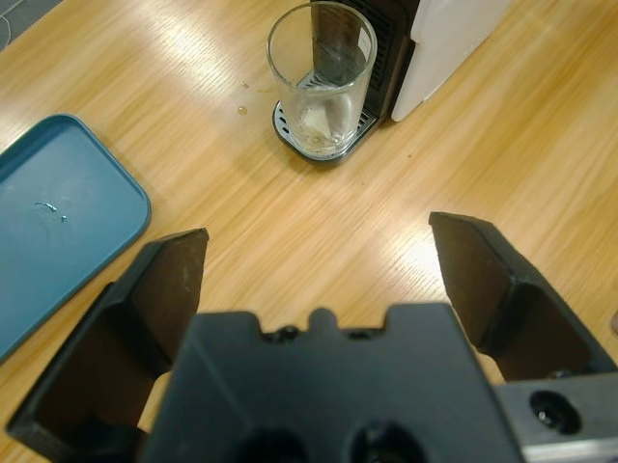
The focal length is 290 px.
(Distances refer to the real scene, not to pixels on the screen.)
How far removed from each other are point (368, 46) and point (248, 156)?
148mm

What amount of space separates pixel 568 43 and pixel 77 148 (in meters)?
0.55

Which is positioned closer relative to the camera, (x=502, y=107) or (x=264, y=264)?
(x=264, y=264)

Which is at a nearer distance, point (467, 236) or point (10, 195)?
point (467, 236)

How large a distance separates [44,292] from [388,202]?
33.7 centimetres

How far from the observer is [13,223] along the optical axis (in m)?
0.28

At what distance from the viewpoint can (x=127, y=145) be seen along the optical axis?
0.29 m

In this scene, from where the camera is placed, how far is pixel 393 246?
27.2 centimetres

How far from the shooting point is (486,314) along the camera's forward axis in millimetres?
84

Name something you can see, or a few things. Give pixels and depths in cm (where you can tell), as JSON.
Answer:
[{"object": "clear drinking glass", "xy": [321, 81]}, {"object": "flat blue tray", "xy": [58, 222], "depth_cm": 27.7}]

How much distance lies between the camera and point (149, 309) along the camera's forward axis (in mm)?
81

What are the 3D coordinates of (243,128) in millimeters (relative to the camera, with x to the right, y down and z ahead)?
(-74, -126, 297)

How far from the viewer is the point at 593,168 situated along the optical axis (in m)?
0.29

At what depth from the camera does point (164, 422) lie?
43 millimetres

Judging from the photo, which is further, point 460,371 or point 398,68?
point 398,68

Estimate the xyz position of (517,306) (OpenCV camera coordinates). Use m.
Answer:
(0.053, 0.015, 0.076)

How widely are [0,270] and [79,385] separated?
32.7 cm

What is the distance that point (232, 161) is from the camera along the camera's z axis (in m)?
0.29
